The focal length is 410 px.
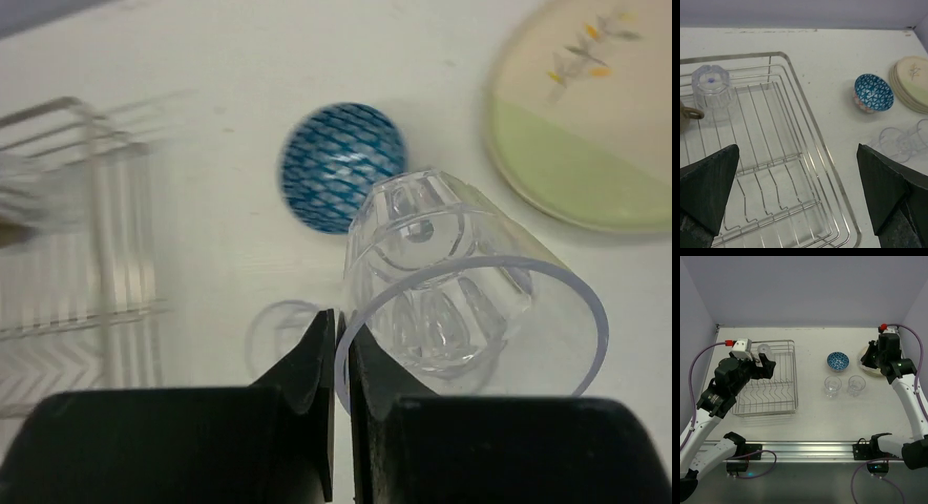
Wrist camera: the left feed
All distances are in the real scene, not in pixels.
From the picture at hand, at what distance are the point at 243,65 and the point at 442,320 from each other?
0.402 metres

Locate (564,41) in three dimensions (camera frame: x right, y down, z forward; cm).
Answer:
(17.4, -17.1, 32.2)

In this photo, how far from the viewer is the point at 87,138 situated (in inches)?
20.53

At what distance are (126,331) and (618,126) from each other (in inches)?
20.89

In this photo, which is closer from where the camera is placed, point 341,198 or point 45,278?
point 341,198

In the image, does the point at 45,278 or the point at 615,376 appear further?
the point at 45,278

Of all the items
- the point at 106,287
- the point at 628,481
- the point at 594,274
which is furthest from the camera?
the point at 106,287

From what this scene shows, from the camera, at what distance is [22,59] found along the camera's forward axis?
567 mm

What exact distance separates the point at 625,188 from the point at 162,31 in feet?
1.705

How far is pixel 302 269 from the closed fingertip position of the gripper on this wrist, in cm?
27.7

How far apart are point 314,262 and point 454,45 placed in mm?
247

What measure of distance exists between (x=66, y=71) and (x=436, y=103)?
491 mm

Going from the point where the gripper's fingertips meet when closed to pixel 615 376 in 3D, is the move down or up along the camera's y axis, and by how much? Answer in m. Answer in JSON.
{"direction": "down", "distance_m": 0.079}

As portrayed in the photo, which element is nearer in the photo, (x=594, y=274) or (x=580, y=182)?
(x=580, y=182)

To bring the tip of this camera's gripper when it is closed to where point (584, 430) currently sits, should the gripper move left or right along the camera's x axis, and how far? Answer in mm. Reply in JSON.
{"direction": "right", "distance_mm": 20}

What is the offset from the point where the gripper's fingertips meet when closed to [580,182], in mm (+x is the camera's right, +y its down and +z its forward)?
(181, -76, 162)

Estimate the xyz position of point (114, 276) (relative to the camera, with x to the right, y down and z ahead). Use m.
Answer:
(-0.277, 0.021, 0.496)

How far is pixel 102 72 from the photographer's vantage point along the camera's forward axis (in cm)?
52.2

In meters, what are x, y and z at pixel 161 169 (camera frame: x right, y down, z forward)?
(-0.215, -0.105, 0.484)

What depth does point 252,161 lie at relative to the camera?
0.448 meters

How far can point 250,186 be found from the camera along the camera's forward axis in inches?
17.61

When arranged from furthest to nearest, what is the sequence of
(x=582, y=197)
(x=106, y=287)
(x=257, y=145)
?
(x=106, y=287) > (x=257, y=145) > (x=582, y=197)

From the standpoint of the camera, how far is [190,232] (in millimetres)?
467

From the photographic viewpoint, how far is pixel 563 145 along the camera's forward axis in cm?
31.7

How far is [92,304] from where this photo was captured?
504mm

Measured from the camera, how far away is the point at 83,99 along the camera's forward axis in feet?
1.737

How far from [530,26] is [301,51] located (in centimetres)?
22.5
